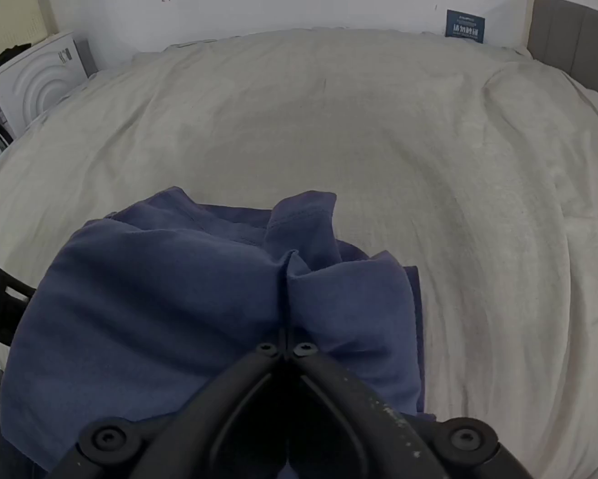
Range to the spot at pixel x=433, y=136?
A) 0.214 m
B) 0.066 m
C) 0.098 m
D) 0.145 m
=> A)
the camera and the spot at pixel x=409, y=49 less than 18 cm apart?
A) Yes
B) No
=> B)
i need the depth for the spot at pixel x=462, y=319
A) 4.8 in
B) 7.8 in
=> A)
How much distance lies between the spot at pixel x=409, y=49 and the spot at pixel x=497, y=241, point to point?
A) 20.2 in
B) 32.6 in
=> A)
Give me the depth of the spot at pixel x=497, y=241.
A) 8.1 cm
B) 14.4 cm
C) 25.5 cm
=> B)
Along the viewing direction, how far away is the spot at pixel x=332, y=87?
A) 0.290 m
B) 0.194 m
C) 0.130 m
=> A)
